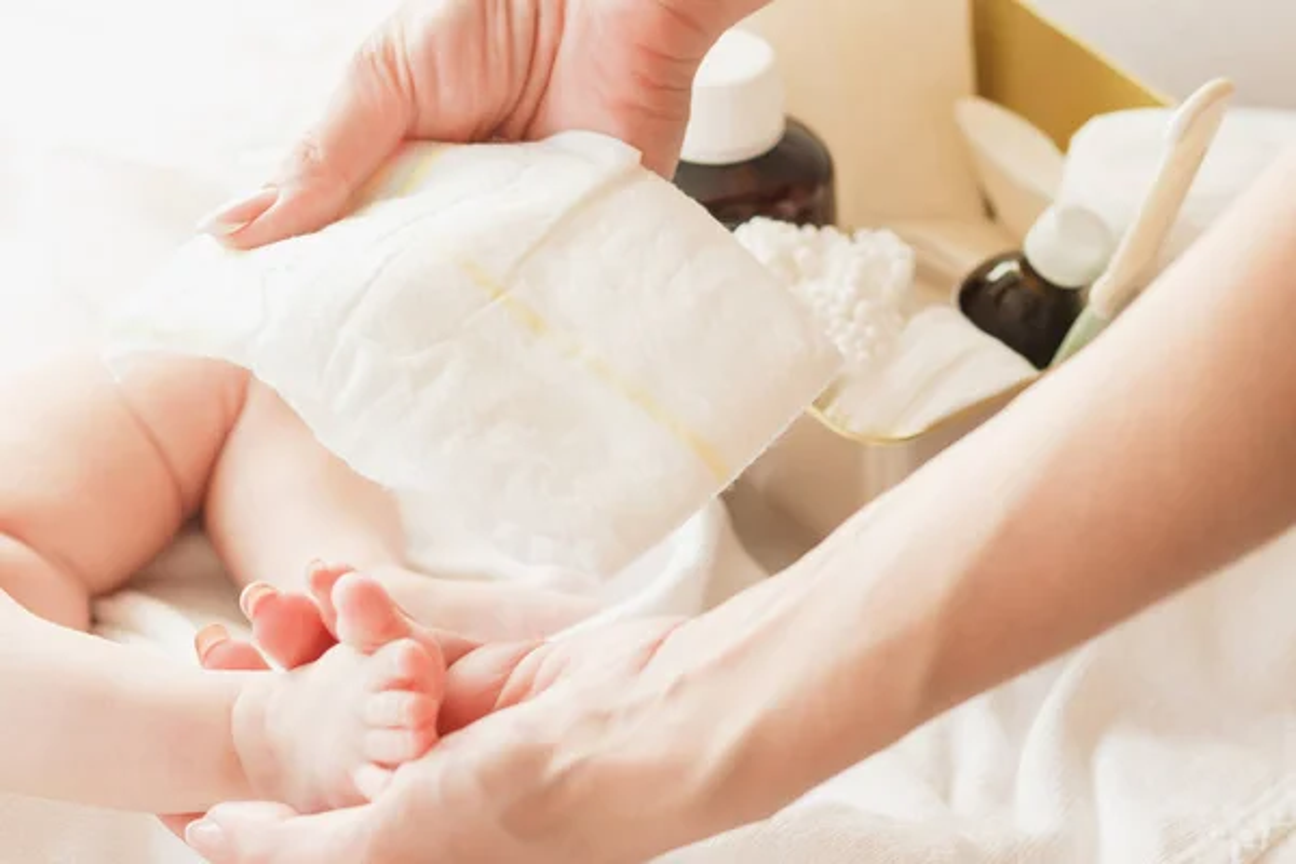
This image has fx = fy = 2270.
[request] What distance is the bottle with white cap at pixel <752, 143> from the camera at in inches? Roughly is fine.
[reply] 38
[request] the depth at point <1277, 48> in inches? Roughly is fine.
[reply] 43
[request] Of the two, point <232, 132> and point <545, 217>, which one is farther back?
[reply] point <232, 132>
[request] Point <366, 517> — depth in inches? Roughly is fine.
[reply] 34
